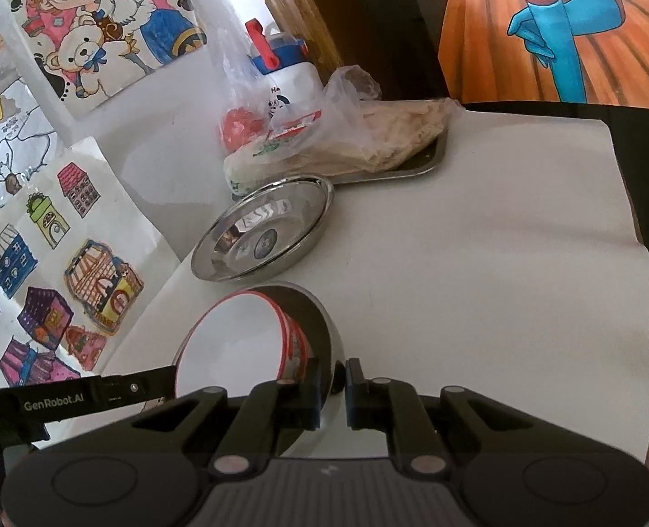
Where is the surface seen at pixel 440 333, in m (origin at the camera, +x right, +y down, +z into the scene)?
(0.077, 0.045, 0.208)

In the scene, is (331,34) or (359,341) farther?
(331,34)

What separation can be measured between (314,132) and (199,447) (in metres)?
0.374

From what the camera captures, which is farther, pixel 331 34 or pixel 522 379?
pixel 331 34

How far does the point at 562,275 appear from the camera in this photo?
0.192 m

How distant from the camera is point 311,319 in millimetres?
168

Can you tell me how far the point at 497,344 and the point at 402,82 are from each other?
681 millimetres

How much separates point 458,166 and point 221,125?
33.1 centimetres

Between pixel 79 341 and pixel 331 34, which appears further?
pixel 331 34

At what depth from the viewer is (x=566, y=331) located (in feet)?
0.543

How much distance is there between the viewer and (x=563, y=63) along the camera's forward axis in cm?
45.0

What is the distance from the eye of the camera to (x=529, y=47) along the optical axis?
46.8 centimetres

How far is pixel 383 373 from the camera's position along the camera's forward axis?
0.673 ft

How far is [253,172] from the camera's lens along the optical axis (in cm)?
41.3

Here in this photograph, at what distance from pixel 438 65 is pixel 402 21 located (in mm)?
124

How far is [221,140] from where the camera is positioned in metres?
0.465

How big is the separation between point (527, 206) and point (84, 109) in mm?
492

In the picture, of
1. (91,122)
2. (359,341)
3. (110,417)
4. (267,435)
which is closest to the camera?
(267,435)

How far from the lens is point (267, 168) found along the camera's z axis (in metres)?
0.407

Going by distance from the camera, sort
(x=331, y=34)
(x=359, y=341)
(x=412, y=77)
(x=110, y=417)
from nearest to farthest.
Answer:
(x=359, y=341)
(x=110, y=417)
(x=331, y=34)
(x=412, y=77)

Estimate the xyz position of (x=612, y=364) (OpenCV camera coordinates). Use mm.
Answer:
(169, 56, 135)

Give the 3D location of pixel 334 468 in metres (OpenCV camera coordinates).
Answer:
(0.002, 0.037, 0.052)

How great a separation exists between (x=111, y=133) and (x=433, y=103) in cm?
39.9
